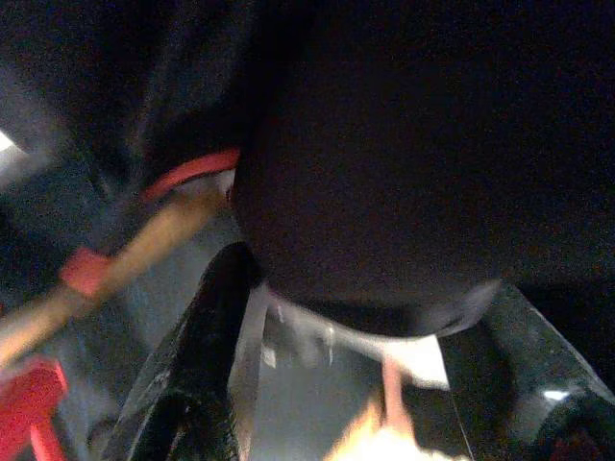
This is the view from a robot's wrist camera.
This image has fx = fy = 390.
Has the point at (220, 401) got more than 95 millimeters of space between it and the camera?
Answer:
nope
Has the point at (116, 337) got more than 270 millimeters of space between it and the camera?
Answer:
yep
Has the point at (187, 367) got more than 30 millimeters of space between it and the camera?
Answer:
yep
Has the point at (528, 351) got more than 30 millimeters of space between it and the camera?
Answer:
yep
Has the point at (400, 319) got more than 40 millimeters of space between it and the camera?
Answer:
yep
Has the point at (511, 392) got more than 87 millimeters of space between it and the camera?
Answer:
nope
